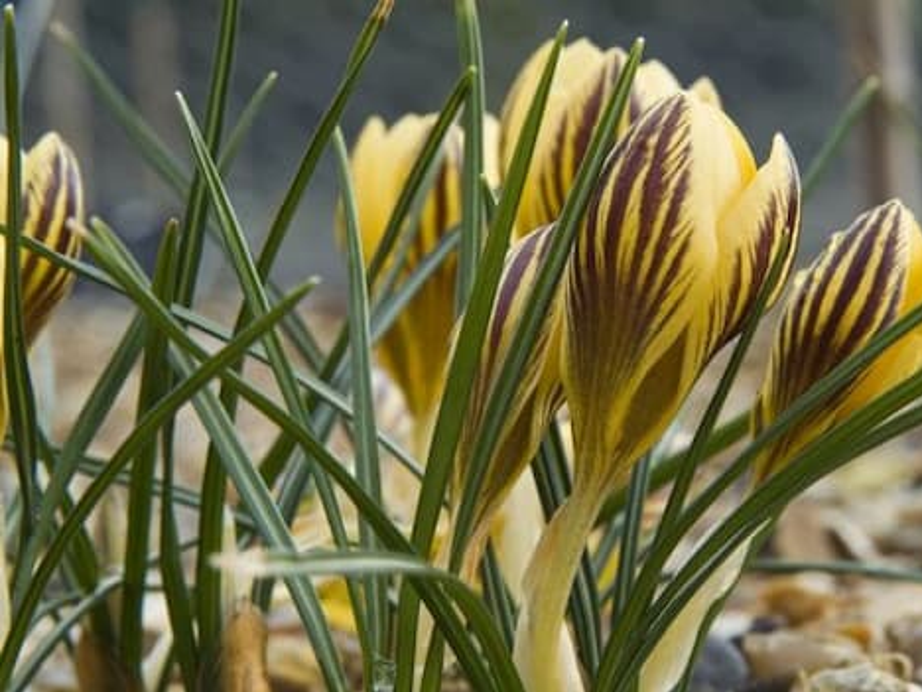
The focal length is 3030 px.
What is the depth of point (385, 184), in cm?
44.7
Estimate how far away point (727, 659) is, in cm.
44.5
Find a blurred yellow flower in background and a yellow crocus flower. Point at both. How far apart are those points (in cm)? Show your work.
Blurred yellow flower in background: pixel (434, 217), depth ≈ 45.8 cm
Yellow crocus flower: pixel (645, 336), depth ≈ 32.6 cm
Offset across the image ≈ 3.8 cm
Depth offset = 45.8 - 32.6 = 13.2 cm
Straight-line distance = √(offset across the image² + depth offset²) = √(3.8² + 13.2²) = 13.7 cm
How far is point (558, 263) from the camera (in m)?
0.325
